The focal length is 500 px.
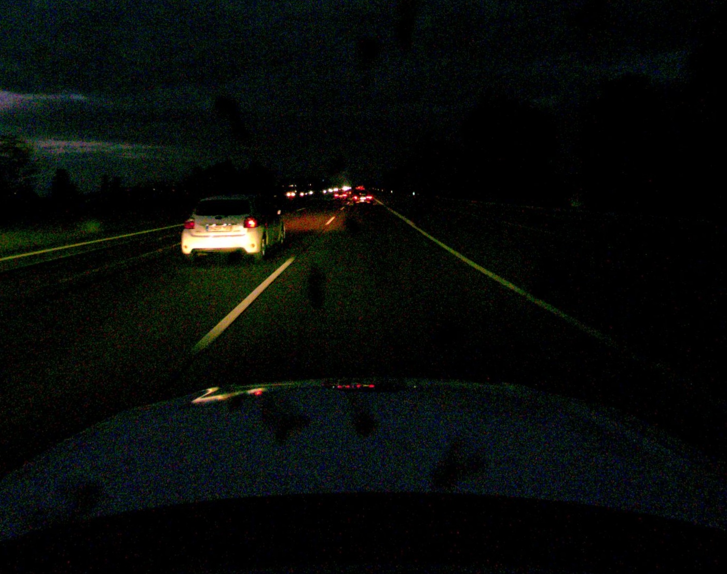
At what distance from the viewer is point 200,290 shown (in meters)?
8.06

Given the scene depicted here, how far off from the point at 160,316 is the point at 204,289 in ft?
5.75

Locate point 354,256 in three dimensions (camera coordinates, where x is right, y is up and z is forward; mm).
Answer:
(-221, 685, 11637)

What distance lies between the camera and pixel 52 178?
5376 centimetres

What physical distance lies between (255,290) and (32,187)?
52715 mm

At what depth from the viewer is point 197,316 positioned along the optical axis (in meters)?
6.29

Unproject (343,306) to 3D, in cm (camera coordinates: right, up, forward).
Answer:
(-28, -23, 674)

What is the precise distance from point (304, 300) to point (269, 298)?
0.55m

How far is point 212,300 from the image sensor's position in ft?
23.8

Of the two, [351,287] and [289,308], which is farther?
[351,287]

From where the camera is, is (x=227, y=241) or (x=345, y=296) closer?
(x=345, y=296)

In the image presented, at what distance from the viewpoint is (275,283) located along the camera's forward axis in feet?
27.8

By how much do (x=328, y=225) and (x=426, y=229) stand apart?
5.14 metres

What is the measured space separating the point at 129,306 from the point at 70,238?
39.5 ft

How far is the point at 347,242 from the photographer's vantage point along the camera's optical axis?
14898mm

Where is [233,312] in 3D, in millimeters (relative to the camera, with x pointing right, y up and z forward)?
(-1638, -307, 6456)

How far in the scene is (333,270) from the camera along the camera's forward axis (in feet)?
31.7

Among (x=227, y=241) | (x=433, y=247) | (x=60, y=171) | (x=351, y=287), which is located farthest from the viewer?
(x=60, y=171)

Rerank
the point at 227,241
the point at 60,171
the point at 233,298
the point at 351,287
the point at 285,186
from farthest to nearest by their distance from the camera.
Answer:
the point at 285,186 → the point at 60,171 → the point at 227,241 → the point at 351,287 → the point at 233,298

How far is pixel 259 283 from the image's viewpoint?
847cm

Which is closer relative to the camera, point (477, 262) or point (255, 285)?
point (255, 285)

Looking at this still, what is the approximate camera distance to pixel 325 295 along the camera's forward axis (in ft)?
24.6

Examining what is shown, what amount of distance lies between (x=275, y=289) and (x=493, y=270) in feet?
13.2
